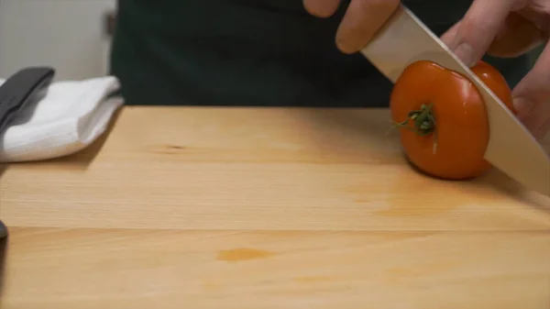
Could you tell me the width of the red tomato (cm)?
7.3 centimeters.

